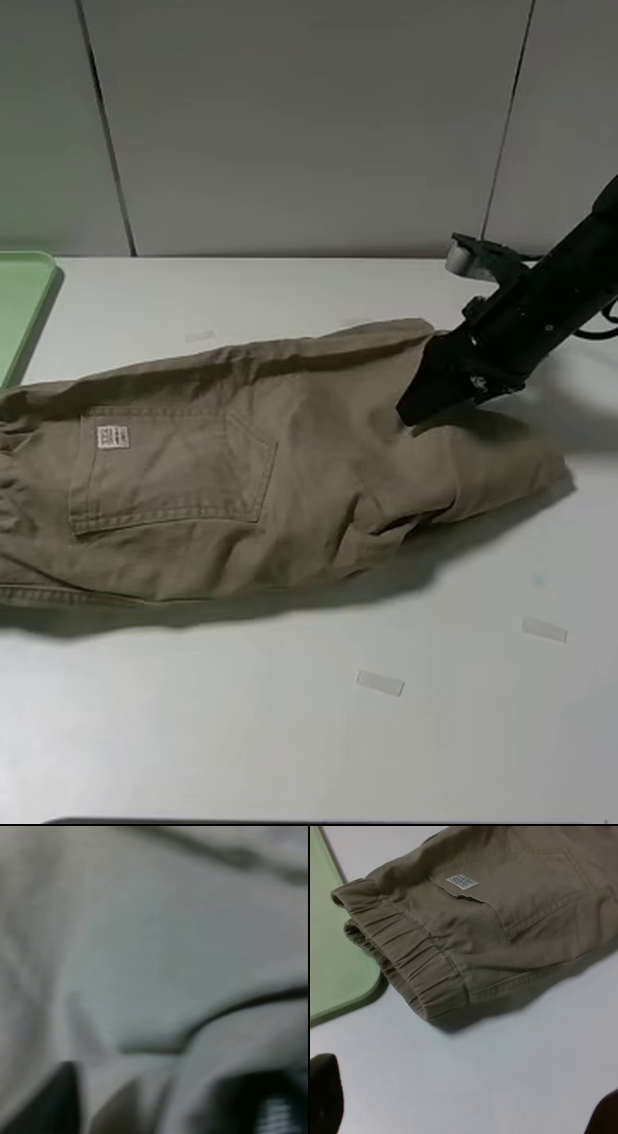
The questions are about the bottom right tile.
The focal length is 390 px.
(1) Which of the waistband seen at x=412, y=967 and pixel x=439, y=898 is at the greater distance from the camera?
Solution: Pixel x=439, y=898.
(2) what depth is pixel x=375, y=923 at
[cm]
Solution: 37.0 centimeters.
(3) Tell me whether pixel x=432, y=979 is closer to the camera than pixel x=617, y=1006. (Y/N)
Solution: Y.
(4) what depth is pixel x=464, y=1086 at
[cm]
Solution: 35.1 centimeters.
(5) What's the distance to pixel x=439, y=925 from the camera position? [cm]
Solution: 36.0 centimeters.
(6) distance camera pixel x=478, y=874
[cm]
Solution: 45.6 centimeters.
